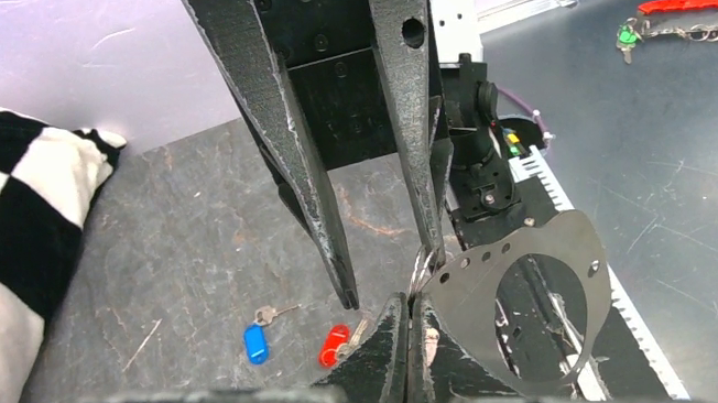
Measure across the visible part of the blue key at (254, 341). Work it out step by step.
Physical span ≈ 4.6 cm
Opposite edges: (251, 325), (260, 364)
Apparent span = sqrt((260 - 251)^2 + (364 - 325)^2) = 40 px
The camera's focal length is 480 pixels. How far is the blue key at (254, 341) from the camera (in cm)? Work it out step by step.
Distance from the camera = focal length * physical span / apparent span = 480 * 4.6 / 40 = 55.2 cm
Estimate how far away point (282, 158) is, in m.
0.15
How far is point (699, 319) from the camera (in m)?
0.43
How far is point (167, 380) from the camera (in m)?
0.52
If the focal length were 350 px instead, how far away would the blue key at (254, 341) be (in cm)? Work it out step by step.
Distance from the camera = focal length * physical span / apparent span = 350 * 4.6 / 40 = 40.2 cm
